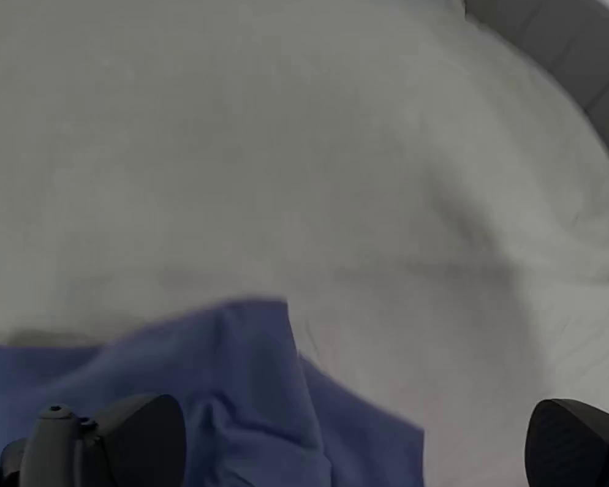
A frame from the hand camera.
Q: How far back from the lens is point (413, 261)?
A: Approximately 28.9 cm.
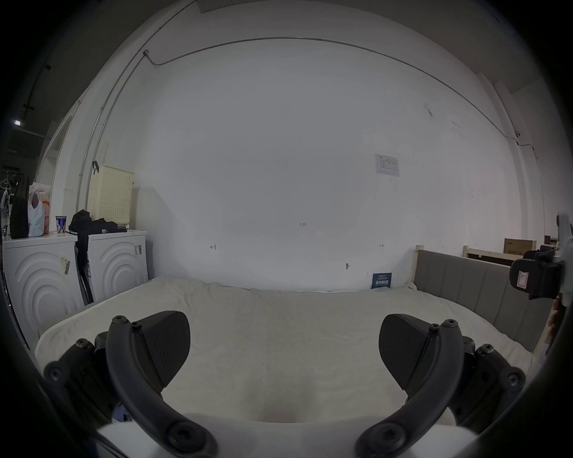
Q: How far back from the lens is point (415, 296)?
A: Approximately 86.6 cm.
